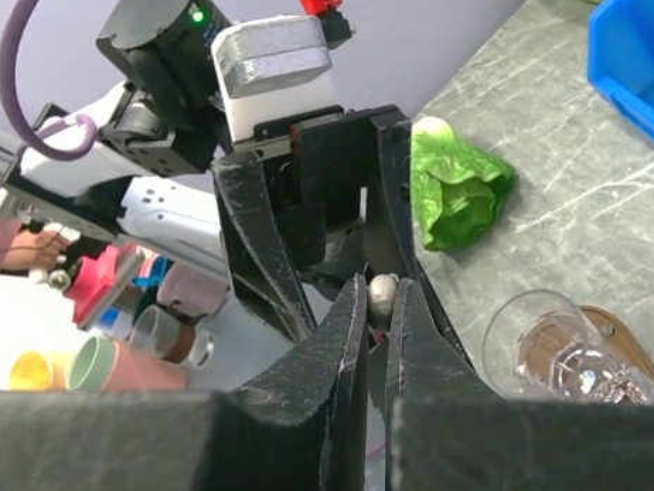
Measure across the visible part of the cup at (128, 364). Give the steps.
Actual size ≈ 14.8 cm
Endpoints: (72, 364), (171, 364)
Apparent size = 171 - 72 = 99 px
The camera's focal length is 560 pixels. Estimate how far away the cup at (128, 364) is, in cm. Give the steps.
Distance = focal length * actual size / apparent size = 560 * 14.8 / 99 = 83.7 cm
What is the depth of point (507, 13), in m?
0.834
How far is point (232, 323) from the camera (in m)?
0.923
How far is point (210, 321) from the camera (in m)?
0.973
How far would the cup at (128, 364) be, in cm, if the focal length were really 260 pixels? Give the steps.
Distance = focal length * actual size / apparent size = 260 * 14.8 / 99 = 38.9 cm
